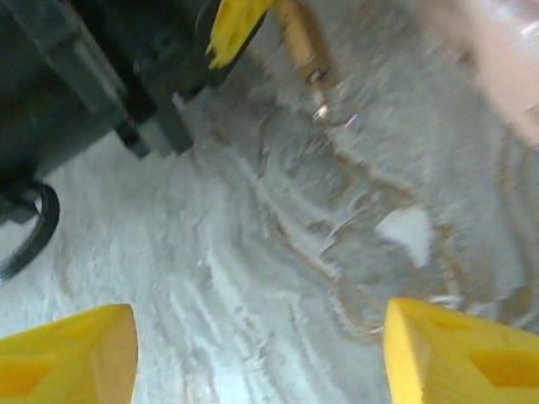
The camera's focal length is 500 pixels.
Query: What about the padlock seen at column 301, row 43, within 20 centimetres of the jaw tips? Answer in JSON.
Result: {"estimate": true}
